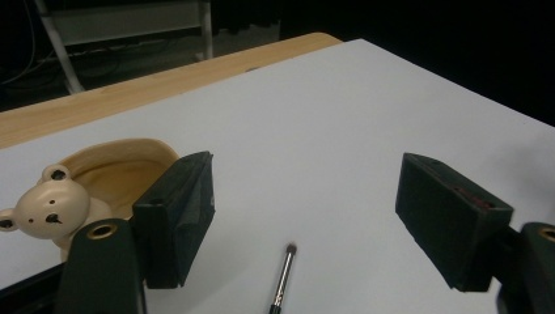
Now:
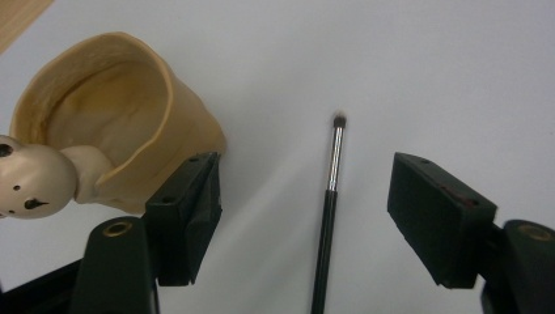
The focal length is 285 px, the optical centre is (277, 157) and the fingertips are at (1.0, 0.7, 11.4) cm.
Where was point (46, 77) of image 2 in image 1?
[90, 152]
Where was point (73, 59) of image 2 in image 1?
[116, 147]
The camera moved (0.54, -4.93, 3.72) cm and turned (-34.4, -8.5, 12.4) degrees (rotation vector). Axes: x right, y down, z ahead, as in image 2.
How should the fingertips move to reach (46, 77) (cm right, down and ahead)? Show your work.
Same point in image 1: (90, 152)
Lens distortion: small
Corrected for the turn = (90, 152) rotated by (34.4, 8.5, -12.4) degrees = (106, 10)
Shift in y = 10 - 77 = -67 px
Pixels from centre = 10 - 157 = -147 px
Depth = (focal length * move down - pixels from centre * move ahead) / shift = (285 * (-4.93) - (-147) * 3.72) / (-67) = (-1405.05 - (-546.84)) / (-67) = -858.21 / (-67) = 12.8 cm
Right of the camera = (x - centre x) * depth / focal length = (46 - 277) * 12.8 / 285 = -10.4 cm
Down from the camera = (y - centre y) * depth / focal length = (77 - 157) * 12.8 / 285 = -3.6 cm
From the fingertips = (right, down, depth) - fingertips = (-10.4, -3.6, 12.8) - (1.0, 0.7, 11.4) = (-11.4, -4.3, 1.4) cm
Between the fingers? no
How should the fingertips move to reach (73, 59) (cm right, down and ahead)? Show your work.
Same point in image 1: (116, 147)
Lens distortion: small
Corrected for the turn = (116, 147) rotated by (34.4, 8.5, -12.4) degrees = (127, -4)
Shift in y = -4 - 59 = -63 px
Pixels from centre = -4 - 157 = -161 px
Depth = (focal length * move down - pixels from centre * move ahead) / shift = (285 * (-4.93) - (-161) * 3.72) / (-63) = (-1405.05 - (-598.92)) / (-63) = -806.13 / (-63) = 12.8 cm
Right of the camera = (x - centre x) * depth / focal length = (73 - 277) * 12.8 / 285 = -9.2 cm
Down from the camera = (y - centre y) * depth / focal length = (59 - 157) * 12.8 / 285 = -4.4 cm
From the fingertips = (right, down, depth) - fingertips = (-9.2, -4.4, 12.8) - (1.0, 0.7, 11.4) = (-10.2, -5.1, 1.4) cm
Between the fingers? no
